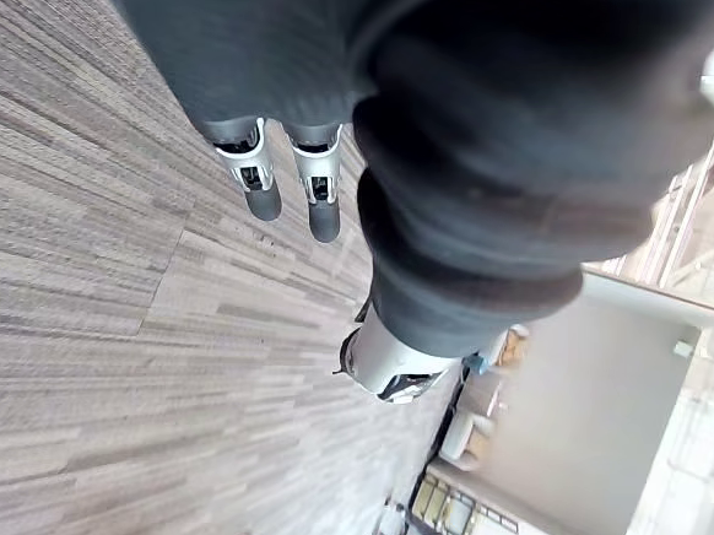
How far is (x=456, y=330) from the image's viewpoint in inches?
4.33

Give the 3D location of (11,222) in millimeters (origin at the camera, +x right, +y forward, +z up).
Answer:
(-496, 566, 63)

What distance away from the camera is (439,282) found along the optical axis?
8.7 cm

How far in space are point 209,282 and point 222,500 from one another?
2.652ft

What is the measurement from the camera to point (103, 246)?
0.682 meters

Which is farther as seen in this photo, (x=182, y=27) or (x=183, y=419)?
(x=183, y=419)

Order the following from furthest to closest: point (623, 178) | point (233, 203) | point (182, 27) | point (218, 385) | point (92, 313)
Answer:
point (218, 385)
point (233, 203)
point (92, 313)
point (182, 27)
point (623, 178)

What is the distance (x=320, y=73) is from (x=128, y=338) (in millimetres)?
850

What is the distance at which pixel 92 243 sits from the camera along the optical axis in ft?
2.188

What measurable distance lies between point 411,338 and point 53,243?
0.701 m

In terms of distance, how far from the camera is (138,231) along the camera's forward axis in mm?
726

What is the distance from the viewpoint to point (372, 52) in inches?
2.69

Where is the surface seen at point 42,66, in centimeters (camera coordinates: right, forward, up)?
(-43.0, 54.2, 27.4)

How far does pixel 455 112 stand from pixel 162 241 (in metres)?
0.815

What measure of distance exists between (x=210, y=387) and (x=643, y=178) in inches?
43.59

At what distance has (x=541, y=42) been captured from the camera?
0.051m

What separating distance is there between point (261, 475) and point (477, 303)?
155.8 cm

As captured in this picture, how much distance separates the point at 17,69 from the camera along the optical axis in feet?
1.710

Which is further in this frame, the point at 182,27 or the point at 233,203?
the point at 233,203

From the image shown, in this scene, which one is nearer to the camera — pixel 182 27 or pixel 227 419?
pixel 182 27

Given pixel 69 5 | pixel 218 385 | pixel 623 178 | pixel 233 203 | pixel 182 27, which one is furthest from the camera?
pixel 218 385

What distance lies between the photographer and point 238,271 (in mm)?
970

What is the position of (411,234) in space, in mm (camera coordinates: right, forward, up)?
(12, 80, 7)
